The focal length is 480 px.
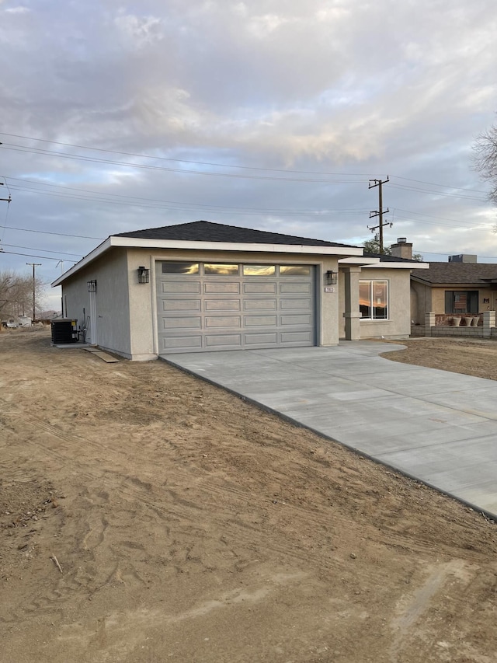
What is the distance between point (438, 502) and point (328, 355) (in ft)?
25.5

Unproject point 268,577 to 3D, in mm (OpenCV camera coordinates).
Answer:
(122, 1516, 2941)

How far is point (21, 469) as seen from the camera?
4.69m

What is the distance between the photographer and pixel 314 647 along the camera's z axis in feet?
7.70

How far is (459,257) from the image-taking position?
3356 centimetres

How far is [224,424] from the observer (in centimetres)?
620

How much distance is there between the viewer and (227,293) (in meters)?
12.6

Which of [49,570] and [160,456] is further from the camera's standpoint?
[160,456]

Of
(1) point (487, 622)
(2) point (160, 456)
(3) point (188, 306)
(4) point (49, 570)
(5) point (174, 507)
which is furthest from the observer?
(3) point (188, 306)

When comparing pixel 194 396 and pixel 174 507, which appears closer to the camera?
pixel 174 507

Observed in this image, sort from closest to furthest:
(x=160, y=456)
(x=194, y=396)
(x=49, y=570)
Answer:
(x=49, y=570), (x=160, y=456), (x=194, y=396)

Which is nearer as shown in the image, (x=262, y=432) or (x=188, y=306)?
(x=262, y=432)

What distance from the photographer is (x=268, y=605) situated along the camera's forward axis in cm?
268

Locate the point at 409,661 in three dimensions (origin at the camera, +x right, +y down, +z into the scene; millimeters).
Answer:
(758, 1553, 2248)

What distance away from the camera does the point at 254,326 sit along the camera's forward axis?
13.0 meters

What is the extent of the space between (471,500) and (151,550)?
264 cm

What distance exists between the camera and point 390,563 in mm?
3139

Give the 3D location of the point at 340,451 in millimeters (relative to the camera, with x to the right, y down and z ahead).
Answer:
(999, 1299, 5188)

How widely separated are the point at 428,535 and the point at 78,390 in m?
6.24

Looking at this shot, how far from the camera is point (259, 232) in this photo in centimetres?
1506

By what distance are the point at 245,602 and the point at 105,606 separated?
779mm

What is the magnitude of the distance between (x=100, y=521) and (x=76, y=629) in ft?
3.90

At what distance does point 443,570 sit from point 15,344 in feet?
60.0
